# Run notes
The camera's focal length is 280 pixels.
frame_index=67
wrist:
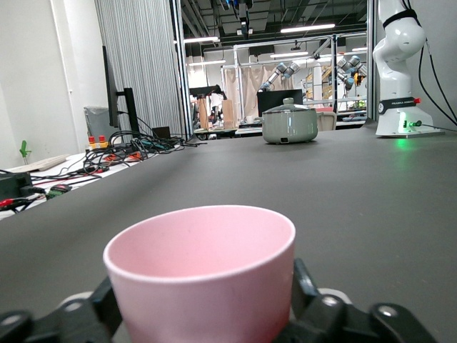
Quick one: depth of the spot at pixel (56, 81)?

242 cm

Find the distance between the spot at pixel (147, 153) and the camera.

123 cm

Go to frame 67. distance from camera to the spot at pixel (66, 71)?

241 cm

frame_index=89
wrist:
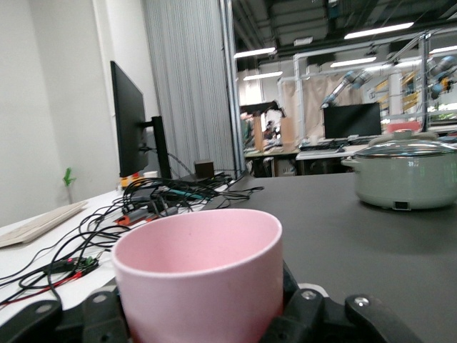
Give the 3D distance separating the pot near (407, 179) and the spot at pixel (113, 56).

224 cm

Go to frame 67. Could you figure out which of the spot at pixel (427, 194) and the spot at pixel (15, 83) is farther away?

the spot at pixel (15, 83)

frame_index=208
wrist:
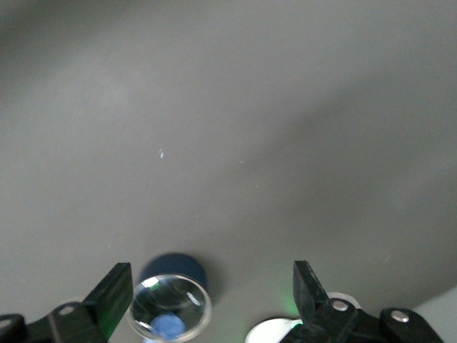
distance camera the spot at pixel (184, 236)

62 cm

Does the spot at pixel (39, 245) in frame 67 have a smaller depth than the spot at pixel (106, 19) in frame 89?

yes

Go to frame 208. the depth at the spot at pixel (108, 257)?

61 cm

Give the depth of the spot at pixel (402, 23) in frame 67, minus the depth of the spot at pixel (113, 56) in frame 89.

-122 cm

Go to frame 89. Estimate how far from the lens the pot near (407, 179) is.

64 cm

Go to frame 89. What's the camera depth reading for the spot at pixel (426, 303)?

33 cm

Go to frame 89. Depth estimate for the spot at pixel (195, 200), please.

101 cm

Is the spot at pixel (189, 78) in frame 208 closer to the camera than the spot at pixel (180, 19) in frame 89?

yes

